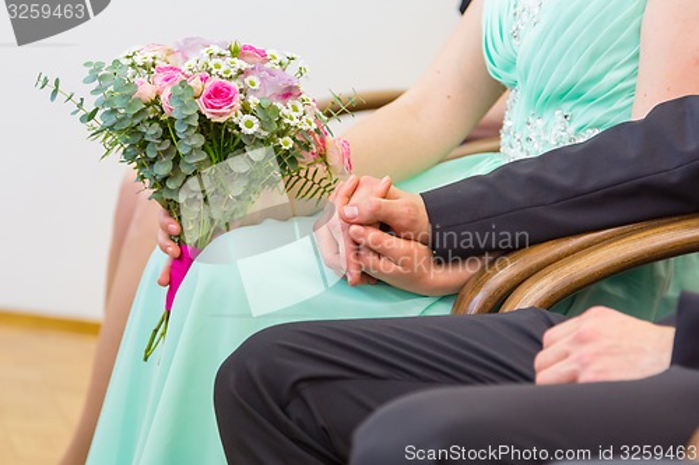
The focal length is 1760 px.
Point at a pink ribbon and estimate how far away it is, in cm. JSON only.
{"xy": [179, 272], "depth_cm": 173.4}
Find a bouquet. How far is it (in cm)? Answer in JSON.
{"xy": [210, 134], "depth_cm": 161.1}
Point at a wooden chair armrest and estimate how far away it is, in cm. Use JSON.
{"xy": [523, 268], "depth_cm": 161.1}
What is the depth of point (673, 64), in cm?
164.2
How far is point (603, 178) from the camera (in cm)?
161.4
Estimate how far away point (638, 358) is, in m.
1.323
